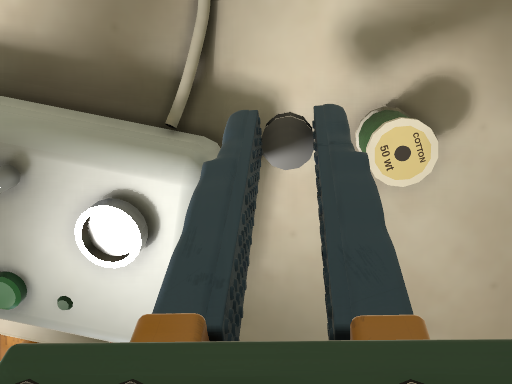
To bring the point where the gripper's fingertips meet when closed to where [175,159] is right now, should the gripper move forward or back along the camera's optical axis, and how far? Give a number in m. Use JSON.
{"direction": "forward", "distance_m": 0.026}

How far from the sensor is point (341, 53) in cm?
22.7

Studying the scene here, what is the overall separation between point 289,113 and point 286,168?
2.2cm

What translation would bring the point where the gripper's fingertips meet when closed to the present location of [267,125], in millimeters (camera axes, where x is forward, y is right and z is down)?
(7, -7, -2)

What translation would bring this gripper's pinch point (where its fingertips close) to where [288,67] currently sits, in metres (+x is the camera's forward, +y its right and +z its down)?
(0.065, 0.005, -0.041)

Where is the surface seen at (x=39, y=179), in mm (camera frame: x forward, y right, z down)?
(195, -96, -6)

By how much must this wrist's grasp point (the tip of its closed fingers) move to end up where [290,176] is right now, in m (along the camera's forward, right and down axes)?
(0.083, 0.008, 0.015)

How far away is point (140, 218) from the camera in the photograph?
19.3 cm

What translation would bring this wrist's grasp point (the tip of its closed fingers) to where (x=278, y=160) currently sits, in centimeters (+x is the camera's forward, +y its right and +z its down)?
(0.0, -0.3, 1.2)

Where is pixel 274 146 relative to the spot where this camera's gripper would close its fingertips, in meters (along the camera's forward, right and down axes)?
(-0.001, -0.005, 0.007)

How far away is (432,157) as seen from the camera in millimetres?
200

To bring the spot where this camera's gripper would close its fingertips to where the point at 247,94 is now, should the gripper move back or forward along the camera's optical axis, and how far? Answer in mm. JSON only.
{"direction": "forward", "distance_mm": 71}

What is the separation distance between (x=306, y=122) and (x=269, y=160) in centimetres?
2.2

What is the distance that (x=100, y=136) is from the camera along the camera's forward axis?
19.6 cm

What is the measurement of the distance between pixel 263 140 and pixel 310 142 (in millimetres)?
17

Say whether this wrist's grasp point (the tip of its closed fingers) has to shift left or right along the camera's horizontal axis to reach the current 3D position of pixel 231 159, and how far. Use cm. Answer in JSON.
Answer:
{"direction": "left", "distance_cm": 1.9}

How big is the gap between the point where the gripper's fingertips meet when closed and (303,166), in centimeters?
8.3

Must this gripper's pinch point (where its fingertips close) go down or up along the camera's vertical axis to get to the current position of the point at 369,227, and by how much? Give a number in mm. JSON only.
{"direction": "down", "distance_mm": 32}

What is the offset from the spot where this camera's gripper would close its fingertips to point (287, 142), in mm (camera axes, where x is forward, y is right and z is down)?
(-2, 0, 6)

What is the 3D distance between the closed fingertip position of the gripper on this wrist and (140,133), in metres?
0.078
